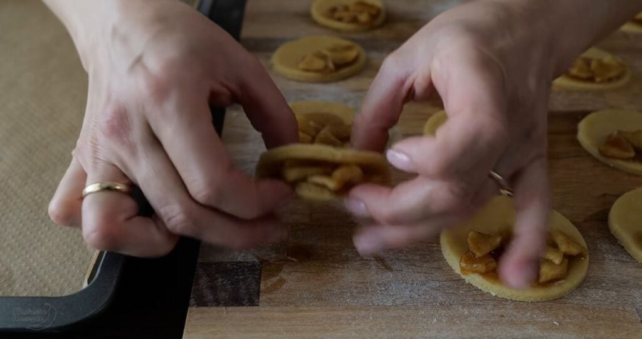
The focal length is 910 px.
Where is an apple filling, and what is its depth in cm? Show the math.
Pixel: (498, 244)
Endpoints: (461, 255), (584, 255)
Size in the image = 584 - 461 = 123 px
Physical size ≈ 5.6 cm
Depth = focal length · physical size / size in the image = 910 · 5.6 / 123 = 41.4 cm
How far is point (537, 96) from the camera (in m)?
0.39
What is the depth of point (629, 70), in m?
0.57
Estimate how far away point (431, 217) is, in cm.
36.7
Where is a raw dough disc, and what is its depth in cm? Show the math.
Pixel: (505, 222)
Endpoints: (444, 230), (585, 276)
Size in the image = √((585 - 444)² + (276 - 230)²) = 148 px
Physical size ≈ 7.0 cm
Depth = focal length · physical size / size in the image = 910 · 7.0 / 148 = 43.0 cm
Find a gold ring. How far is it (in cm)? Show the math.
Pixel: (106, 187)
Endpoints: (82, 190), (130, 187)
Size in the image = √((130 - 82)² + (190 - 187)²) = 48 px
Physical size ≈ 2.0 cm
Depth = focal length · physical size / size in the image = 910 · 2.0 / 48 = 37.9 cm
